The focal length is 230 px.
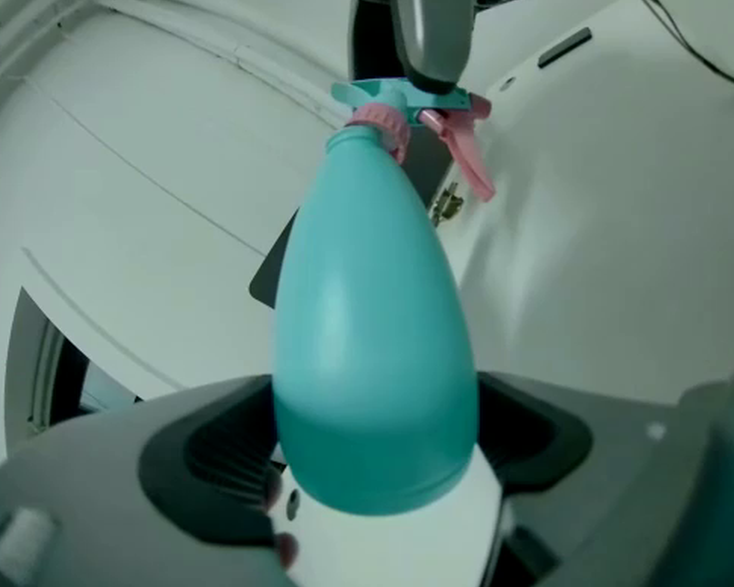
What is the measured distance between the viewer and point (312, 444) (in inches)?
2.92

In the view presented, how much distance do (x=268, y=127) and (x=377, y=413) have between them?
83.9 cm

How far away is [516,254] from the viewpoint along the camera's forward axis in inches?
9.63

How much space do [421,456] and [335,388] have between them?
0.124 feet

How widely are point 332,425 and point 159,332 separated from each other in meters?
0.734

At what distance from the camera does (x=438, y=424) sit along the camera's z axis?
0.230ft

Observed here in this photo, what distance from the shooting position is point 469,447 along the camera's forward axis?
82 mm

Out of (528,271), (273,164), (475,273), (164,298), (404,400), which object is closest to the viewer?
(404,400)

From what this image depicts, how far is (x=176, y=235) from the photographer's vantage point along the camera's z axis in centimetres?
52.4

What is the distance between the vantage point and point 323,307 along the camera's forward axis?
74 millimetres

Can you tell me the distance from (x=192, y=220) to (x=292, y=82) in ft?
1.731

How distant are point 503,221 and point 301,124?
0.714 meters

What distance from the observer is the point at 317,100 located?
558 mm

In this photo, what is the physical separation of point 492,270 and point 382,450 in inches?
10.55

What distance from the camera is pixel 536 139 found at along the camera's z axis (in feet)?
0.901

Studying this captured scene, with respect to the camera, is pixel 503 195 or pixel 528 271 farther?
pixel 503 195

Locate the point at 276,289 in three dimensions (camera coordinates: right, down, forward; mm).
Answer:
(-167, -5, 405)

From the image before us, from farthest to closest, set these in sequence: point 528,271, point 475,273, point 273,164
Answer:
point 273,164
point 475,273
point 528,271

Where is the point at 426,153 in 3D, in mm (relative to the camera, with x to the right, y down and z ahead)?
(149, -347, 493)

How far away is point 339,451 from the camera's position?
0.230 ft

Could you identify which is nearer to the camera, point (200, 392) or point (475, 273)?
point (200, 392)

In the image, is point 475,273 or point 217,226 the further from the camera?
point 217,226

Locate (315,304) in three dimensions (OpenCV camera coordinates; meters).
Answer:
(-0.017, 0.004, 0.075)
